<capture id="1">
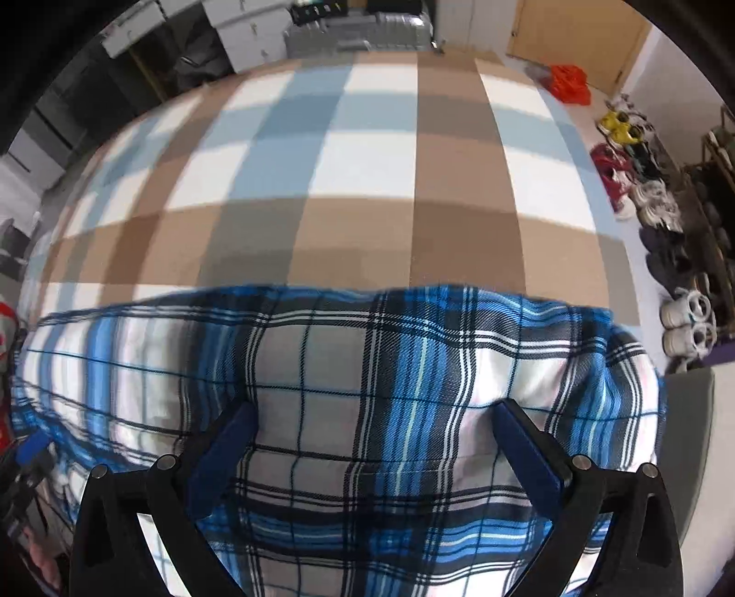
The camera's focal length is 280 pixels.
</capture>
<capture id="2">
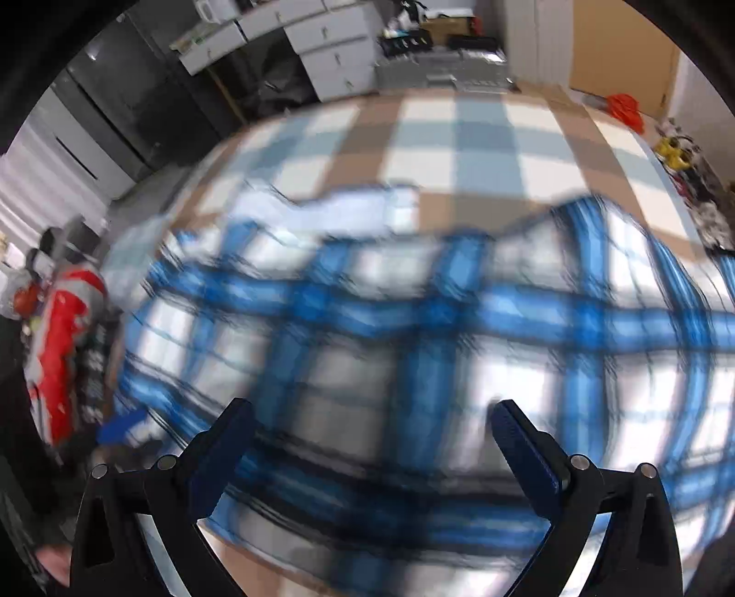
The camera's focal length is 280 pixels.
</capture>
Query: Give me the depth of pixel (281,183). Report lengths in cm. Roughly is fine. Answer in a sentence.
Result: That's 27 centimeters.
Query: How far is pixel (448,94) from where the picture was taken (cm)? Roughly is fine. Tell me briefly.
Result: Depth: 27 centimeters.
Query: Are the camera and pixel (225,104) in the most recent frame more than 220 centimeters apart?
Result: no
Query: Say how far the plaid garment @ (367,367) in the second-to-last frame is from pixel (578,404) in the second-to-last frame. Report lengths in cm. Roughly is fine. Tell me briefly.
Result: About 10 centimeters, straight-line.
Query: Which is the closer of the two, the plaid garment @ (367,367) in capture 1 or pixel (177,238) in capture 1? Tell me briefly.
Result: The plaid garment @ (367,367) in capture 1.
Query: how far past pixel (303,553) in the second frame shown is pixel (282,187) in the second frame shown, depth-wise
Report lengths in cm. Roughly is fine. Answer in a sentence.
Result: Pixel (282,187) in the second frame shown sits 15 centimeters further back.
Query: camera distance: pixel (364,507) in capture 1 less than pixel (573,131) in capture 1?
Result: yes
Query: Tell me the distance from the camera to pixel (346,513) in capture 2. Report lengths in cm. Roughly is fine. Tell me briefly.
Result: Estimated at 12 centimeters.
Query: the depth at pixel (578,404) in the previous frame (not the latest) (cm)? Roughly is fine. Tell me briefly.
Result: Depth: 10 centimeters.
